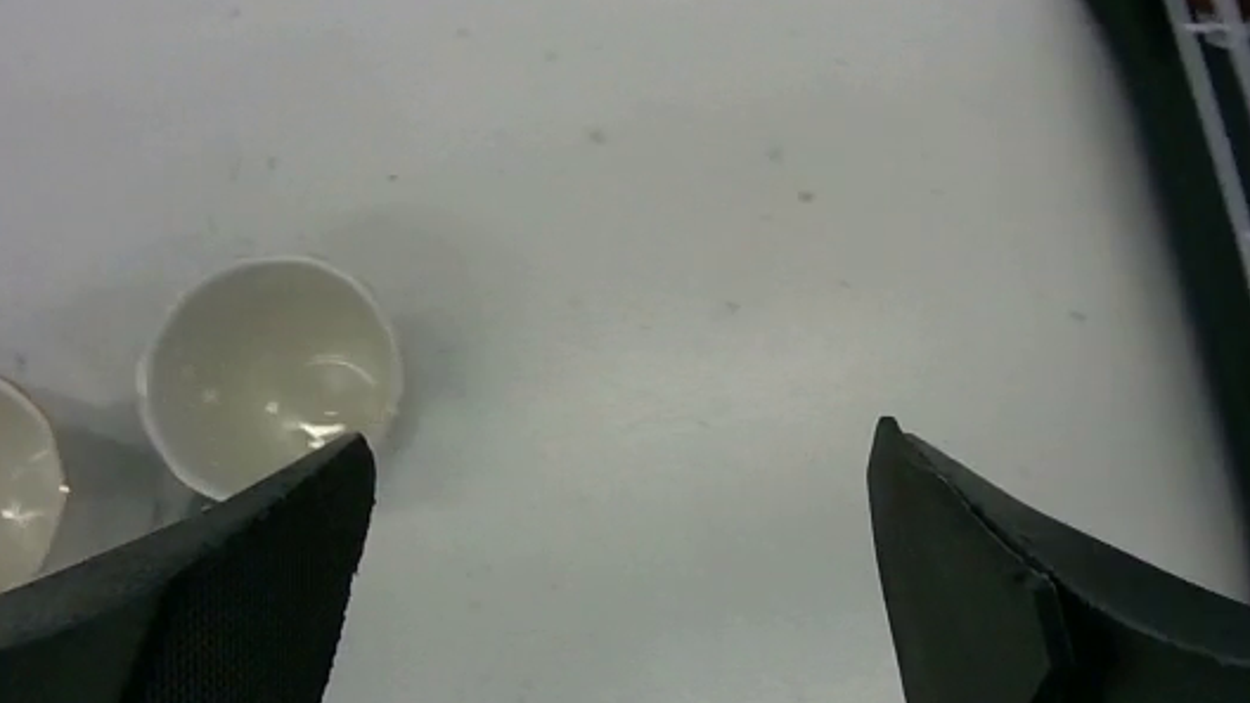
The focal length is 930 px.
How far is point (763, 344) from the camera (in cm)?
44.7
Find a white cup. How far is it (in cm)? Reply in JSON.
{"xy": [273, 360], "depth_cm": 32.4}
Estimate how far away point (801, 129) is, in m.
0.47
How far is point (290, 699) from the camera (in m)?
0.12
